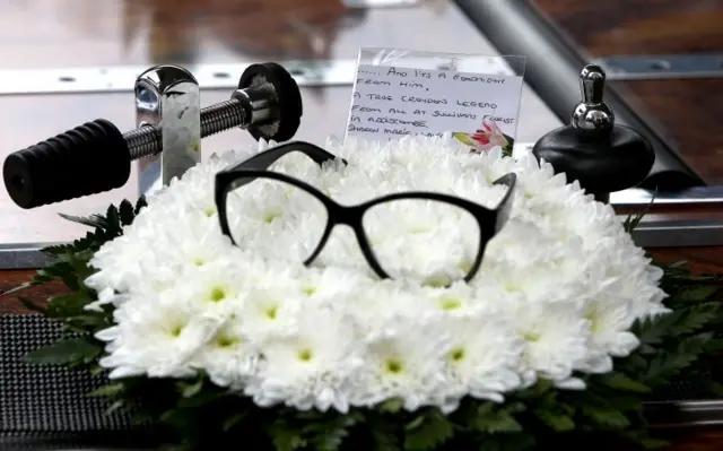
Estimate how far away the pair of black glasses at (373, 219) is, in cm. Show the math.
Edges: (214, 185), (502, 228)
Physical size ~ 15.3 cm
Size in the image = sqrt((502 - 214)**2 + (228 - 185)**2) = 291 px
Focal length ~ 3250 px
Depth = focal length * physical size / size in the image = 3250 * 15.3 / 291 = 170.9 cm
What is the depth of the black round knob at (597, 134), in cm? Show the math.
Edges: (598, 65), (538, 161)
Physical size ~ 6.7 cm
Size in the image = sqrt((598 - 538)**2 + (161 - 65)**2) = 113 px
Depth = focal length * physical size / size in the image = 3250 * 6.7 / 113 = 192.7 cm
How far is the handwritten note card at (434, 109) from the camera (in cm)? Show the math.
Edges: (352, 97), (518, 116)
Physical size ~ 10.2 cm
Size in the image = sqrt((518 - 352)**2 + (116 - 97)**2) = 167 px
Depth = focal length * physical size / size in the image = 3250 * 10.2 / 167 = 198.5 cm
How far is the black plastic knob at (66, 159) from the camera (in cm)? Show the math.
Edges: (4, 183), (127, 147)
Physical size ~ 7.5 cm
Size in the image = sqrt((127 - 4)**2 + (183 - 147)**2) = 128 px
Depth = focal length * physical size / size in the image = 3250 * 7.5 / 128 = 190.4 cm
